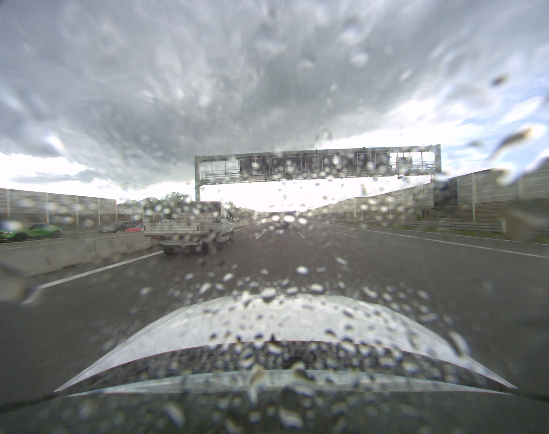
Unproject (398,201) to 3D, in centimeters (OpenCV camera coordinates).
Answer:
(2016, -235, 3441)

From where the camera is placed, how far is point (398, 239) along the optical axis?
13054 millimetres

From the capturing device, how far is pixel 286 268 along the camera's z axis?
6.01m

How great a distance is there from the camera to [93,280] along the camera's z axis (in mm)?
5203

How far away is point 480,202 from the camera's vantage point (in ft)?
65.9

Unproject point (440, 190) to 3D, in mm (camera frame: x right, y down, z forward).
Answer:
(16853, -2623, 21288)

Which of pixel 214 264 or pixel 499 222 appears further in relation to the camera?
pixel 499 222

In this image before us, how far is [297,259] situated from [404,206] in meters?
31.9

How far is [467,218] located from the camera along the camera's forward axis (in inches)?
847

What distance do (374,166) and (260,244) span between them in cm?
1568

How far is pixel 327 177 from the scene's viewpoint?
23.7 metres

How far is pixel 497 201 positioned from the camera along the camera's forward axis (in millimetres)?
18424

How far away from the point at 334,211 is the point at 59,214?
60231mm

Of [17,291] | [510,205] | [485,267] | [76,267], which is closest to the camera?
[17,291]

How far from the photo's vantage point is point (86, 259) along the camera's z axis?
7.02m

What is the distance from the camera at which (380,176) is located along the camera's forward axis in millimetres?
23633

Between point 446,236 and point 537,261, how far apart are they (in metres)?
8.73

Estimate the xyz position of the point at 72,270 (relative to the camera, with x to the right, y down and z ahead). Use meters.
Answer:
(-6.14, 1.61, 6.13)

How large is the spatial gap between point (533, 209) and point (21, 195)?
55539 mm

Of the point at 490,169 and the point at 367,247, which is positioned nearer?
the point at 367,247

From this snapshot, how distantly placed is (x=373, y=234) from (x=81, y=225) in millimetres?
42945

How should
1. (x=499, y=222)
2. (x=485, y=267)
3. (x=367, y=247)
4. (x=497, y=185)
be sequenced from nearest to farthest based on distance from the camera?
(x=485, y=267) → (x=367, y=247) → (x=499, y=222) → (x=497, y=185)

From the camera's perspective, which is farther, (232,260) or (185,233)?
(232,260)
